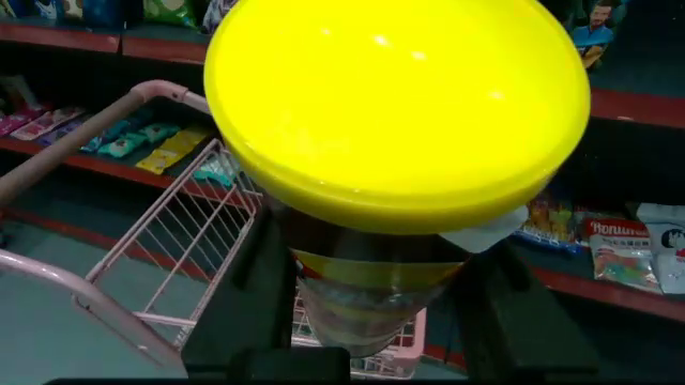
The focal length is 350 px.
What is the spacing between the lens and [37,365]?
1.22 meters

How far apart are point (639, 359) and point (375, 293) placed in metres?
1.36

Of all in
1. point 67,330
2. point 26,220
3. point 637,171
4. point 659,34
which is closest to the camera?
point 659,34

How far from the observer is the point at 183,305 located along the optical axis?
137.1 centimetres

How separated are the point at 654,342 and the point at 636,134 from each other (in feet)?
2.24

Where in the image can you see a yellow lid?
(395, 103)

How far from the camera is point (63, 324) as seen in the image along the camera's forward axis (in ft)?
4.35

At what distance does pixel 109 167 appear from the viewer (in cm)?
114.6

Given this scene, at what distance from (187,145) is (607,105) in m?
1.13

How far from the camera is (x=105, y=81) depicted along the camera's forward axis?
1.31m

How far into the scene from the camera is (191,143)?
1.18 meters

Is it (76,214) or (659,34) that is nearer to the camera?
(659,34)

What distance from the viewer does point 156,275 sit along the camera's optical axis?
57.12 inches

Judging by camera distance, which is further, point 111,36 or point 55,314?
point 55,314

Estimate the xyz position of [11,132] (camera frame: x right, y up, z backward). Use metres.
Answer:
(-1.259, 0.261, -1.301)

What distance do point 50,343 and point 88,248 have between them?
1.539 feet

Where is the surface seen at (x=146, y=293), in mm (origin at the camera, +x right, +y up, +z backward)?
(-799, -377, -1395)

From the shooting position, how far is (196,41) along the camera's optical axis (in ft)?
2.49
